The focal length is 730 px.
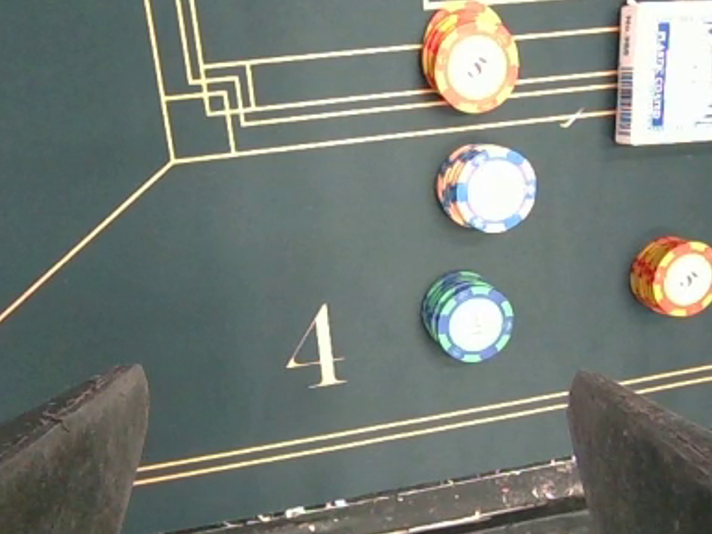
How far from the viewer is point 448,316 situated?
0.358 meters

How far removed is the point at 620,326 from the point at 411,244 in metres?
0.130

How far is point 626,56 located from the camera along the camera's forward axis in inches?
13.77

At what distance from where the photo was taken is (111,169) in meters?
0.329

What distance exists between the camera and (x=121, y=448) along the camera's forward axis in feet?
0.447

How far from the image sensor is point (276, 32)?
0.328m

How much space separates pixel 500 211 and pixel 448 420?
0.395 ft

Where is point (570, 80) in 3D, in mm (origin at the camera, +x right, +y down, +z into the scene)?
(106, -92, 358)

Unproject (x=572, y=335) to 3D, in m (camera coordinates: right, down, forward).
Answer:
(0.118, 0.038, 0.393)

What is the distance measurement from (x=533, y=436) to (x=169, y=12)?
28.7 cm

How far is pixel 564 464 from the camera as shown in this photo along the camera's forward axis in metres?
0.414

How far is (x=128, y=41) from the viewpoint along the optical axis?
12.53 inches

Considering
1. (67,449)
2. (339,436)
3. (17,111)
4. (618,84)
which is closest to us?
(67,449)

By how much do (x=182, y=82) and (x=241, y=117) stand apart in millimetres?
30

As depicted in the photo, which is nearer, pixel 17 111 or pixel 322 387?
pixel 17 111

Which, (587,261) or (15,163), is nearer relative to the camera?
(15,163)

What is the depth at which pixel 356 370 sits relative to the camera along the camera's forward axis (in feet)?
1.229
